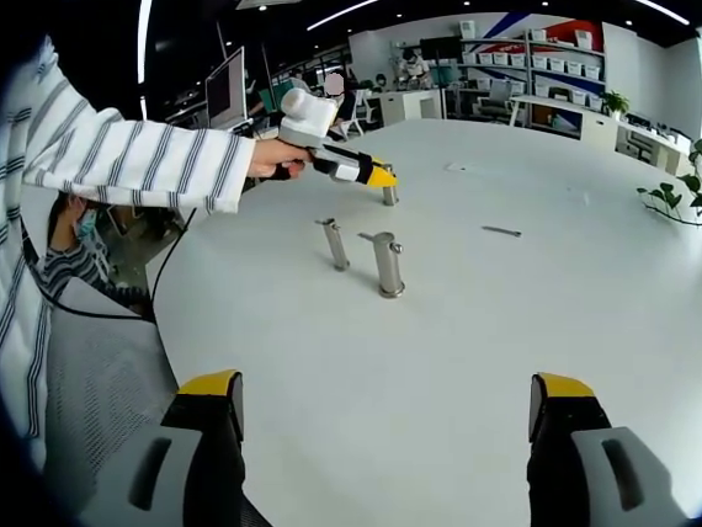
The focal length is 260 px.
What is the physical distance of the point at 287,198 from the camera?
535 millimetres

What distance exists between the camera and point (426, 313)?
0.763 feet

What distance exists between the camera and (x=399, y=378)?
0.621 ft

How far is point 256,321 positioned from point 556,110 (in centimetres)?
553.1

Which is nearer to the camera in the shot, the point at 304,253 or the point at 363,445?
the point at 363,445

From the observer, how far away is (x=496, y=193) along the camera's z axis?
1.239 feet

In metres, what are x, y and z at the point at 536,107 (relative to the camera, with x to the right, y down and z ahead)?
(3.385, -2.951, 3.307)

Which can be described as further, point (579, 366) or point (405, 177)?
point (405, 177)

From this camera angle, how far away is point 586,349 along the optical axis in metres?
0.15

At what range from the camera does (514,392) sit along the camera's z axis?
0.15 metres

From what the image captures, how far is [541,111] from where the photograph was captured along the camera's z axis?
3272mm

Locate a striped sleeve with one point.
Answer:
(122, 164)

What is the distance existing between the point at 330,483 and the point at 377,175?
358 millimetres

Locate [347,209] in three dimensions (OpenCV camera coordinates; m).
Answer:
(-0.006, -0.089, 0.428)

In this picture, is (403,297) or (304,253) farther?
(304,253)

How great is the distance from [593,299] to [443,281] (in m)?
0.17

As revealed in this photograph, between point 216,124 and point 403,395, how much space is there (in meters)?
1.03

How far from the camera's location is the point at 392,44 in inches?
159.81
